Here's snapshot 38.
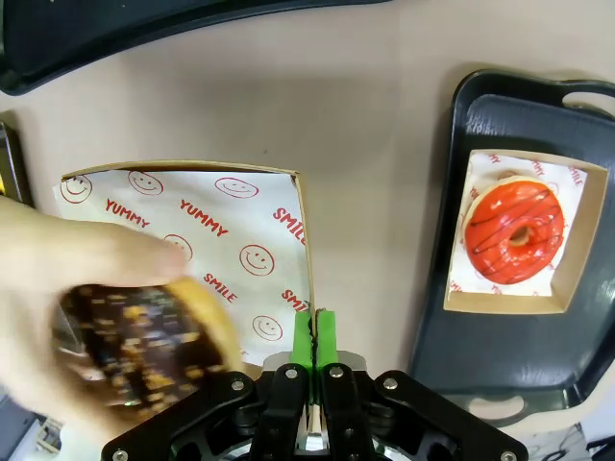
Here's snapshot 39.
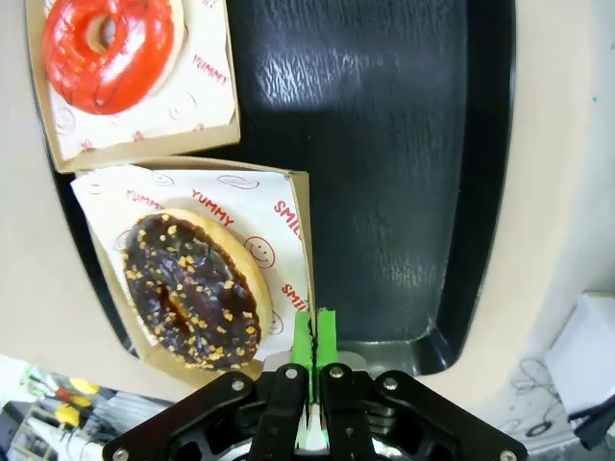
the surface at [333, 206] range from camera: 21cm
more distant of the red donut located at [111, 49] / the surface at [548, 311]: the surface at [548, 311]
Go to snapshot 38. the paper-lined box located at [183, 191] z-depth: 13cm
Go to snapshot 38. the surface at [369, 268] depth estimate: 32cm
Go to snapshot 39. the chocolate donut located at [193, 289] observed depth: 14cm
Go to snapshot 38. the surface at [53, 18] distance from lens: 24cm
